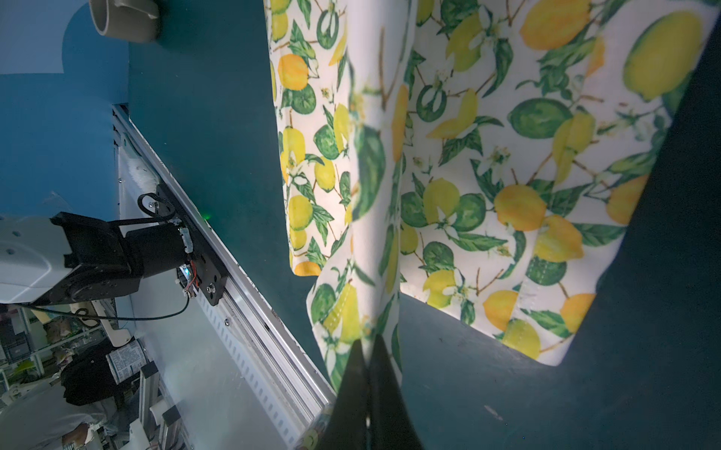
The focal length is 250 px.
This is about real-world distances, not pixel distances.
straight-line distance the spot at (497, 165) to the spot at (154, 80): 46.7 centimeters
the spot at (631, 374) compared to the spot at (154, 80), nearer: the spot at (631, 374)
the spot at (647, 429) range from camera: 12.3 centimeters
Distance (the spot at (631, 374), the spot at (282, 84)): 26.2 centimeters
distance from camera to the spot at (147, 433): 72.2 centimeters
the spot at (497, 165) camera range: 13.1 centimeters
